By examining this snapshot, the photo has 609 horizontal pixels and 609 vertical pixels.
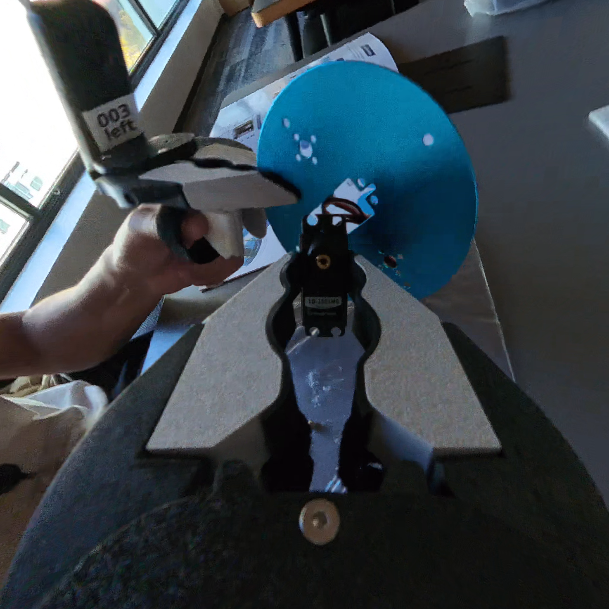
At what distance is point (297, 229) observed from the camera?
0.189 meters

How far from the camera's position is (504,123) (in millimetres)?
299

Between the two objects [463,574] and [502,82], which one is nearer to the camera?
[463,574]

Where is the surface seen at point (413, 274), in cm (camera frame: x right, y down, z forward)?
(5.6, -1.6, 16.3)

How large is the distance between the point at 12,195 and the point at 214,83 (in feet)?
6.488

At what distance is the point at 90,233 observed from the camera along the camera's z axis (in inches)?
74.34

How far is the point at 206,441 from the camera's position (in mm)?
67

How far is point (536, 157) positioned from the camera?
0.870 feet

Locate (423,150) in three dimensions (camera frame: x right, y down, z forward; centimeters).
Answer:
(4.9, -6.3, 12.8)

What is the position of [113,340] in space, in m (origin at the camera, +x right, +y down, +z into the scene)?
(-0.207, 0.037, 0.386)

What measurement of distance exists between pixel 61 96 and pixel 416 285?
0.247 metres

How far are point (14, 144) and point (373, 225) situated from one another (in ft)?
8.101

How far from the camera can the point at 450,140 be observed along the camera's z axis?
0.121 meters

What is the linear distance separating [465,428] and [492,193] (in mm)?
268

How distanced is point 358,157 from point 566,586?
0.143 meters

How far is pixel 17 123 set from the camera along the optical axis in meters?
1.900

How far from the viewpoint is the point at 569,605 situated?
41 millimetres

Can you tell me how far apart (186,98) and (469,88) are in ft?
10.492

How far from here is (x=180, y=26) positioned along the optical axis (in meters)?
3.232
